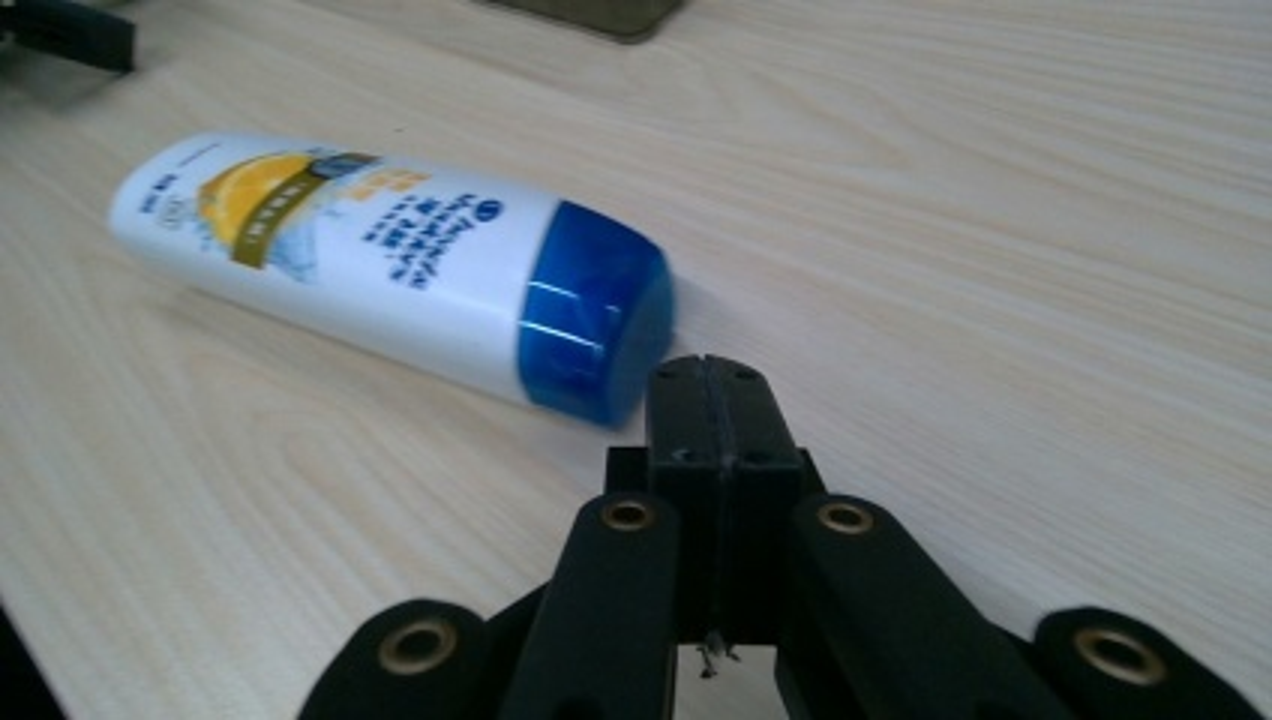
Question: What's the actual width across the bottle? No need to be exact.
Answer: ~2 inches

